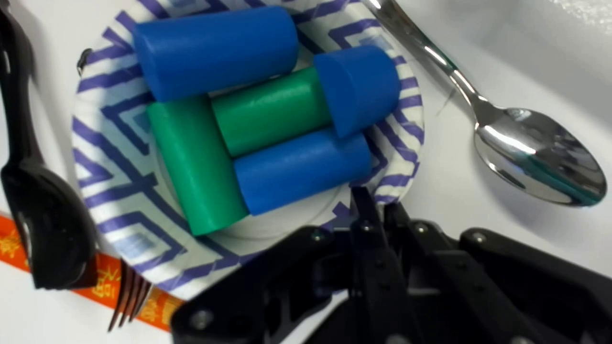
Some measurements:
Question: Report the depth value at the spot at pixel x=163, y=250. Answer in a sentence.
Answer: The distance between the lens and the spot at pixel x=163, y=250 is 155 millimeters.

Question: Quick one: the orange strip at x=107, y=281 nearer the lens than the spot at pixel x=191, y=144?
Answer: Nope.

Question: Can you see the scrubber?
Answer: Nope.

Question: Looking at this photo, what's the depth of the metal spoon at x=540, y=153? Answer in a sentence.
Answer: The distance between the lens and the metal spoon at x=540, y=153 is 163 millimeters.

